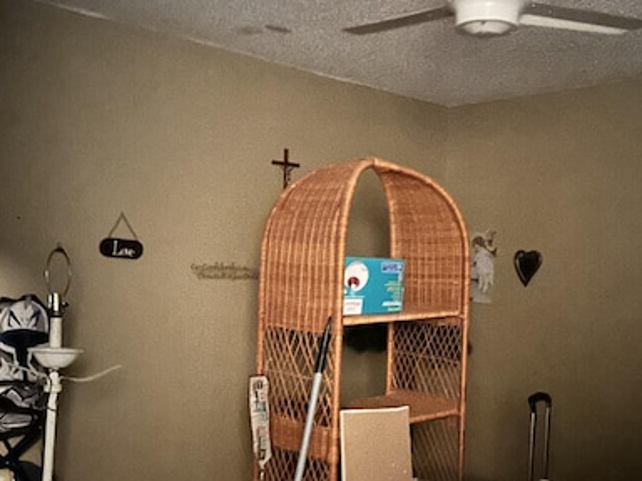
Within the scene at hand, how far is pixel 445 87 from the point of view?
10.0 ft

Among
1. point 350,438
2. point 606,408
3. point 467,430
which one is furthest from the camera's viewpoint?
point 467,430

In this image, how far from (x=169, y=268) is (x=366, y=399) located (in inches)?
35.1

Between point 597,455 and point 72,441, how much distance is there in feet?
6.23

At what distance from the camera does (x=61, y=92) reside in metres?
2.31

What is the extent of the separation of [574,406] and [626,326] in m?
0.40

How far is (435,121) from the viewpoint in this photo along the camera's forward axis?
3.39 m

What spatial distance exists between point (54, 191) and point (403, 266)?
116cm

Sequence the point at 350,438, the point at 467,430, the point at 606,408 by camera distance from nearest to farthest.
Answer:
1. the point at 350,438
2. the point at 606,408
3. the point at 467,430

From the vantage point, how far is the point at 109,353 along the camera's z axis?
2409mm

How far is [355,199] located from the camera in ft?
10.0

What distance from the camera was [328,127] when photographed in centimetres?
298

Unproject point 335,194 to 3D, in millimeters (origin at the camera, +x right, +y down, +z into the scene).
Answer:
(47, -142, 2282)

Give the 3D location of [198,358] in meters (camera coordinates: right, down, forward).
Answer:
(-0.43, 0.42, 2.61)

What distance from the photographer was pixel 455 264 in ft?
8.89

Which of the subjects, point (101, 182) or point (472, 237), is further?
point (472, 237)

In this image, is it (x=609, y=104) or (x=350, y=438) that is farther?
(x=609, y=104)

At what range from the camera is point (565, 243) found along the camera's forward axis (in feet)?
9.51

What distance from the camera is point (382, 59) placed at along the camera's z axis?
267 centimetres

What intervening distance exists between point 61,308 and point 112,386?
46 centimetres

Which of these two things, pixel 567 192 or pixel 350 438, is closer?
pixel 350 438

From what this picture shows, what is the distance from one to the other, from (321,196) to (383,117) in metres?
0.97

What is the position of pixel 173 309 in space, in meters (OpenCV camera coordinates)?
(-0.50, 0.24, 2.55)
